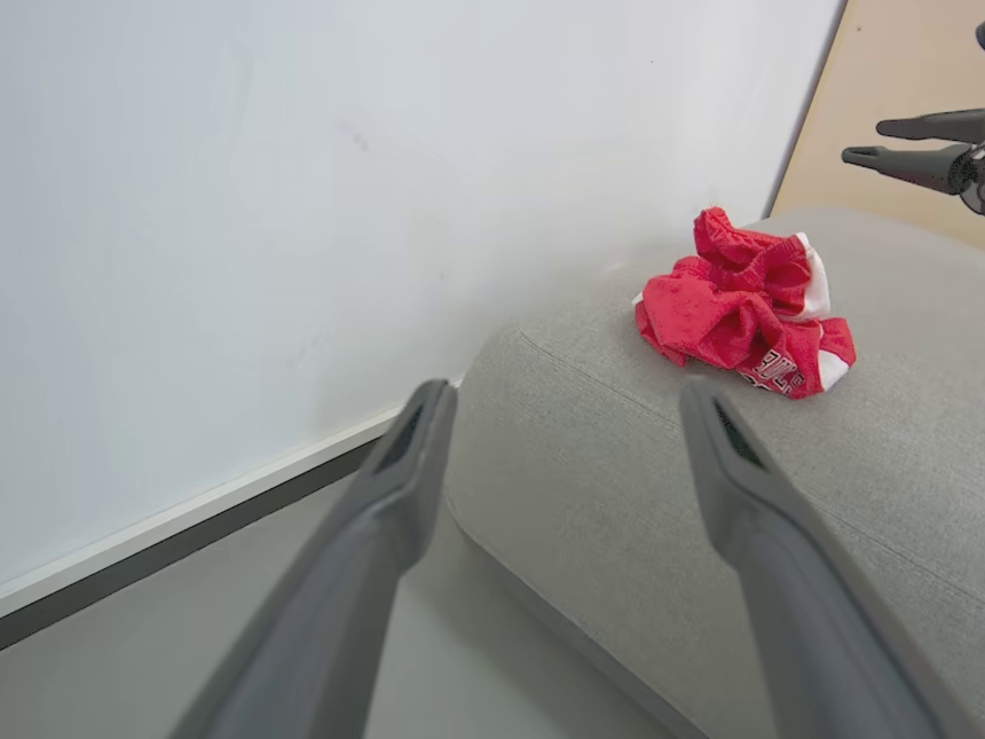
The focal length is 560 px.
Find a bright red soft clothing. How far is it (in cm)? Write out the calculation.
Position in the image: (729, 313)
Edges: (662, 275), (850, 332)
Span in the image = sqrt((850 - 662)^2 + (332 - 275)^2) = 196 px
Real span ≈ 15.8 cm
Depth = focal length * real span / span in the image = 560 * 15.8 / 196 = 45.1 cm
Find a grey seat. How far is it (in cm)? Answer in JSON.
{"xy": [947, 456], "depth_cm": 39.4}
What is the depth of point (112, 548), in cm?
51.6
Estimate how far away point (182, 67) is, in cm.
40.9
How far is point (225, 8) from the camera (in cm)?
41.3
